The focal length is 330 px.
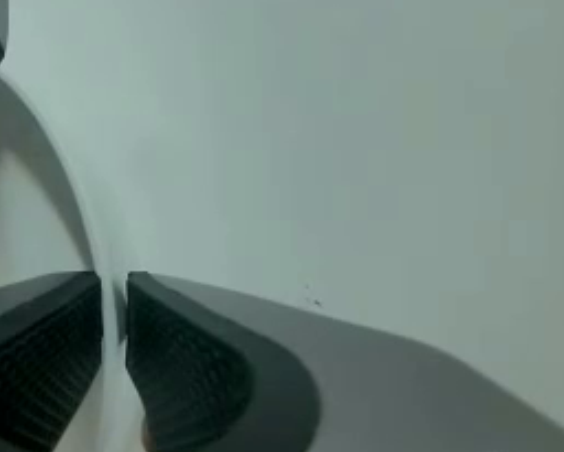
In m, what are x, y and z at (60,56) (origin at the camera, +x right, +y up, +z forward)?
(-0.167, 0.129, 0.198)

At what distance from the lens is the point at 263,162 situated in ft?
0.58

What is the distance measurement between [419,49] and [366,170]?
0.06 metres

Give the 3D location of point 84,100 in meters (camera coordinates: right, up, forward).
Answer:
(-0.134, 0.085, 0.195)

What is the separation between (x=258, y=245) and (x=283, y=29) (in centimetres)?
11.5

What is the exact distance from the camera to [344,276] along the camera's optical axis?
0.573 feet

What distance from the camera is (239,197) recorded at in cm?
18.1

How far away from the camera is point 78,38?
0.19m

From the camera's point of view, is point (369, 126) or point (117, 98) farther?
point (117, 98)

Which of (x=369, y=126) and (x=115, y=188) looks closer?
(x=369, y=126)

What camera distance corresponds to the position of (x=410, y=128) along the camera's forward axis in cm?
16.4

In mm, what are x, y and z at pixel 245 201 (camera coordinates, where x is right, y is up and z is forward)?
(-18, 12, 180)

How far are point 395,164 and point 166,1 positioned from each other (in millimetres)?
169

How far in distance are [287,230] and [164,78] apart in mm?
115

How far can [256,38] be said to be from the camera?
172 mm

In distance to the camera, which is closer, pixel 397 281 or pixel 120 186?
pixel 397 281

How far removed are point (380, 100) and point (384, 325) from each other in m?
0.10

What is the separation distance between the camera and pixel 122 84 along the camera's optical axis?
189 millimetres

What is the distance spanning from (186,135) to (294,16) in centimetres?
9.1

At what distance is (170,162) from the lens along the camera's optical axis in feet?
0.61

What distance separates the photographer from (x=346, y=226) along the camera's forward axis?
0.17 m
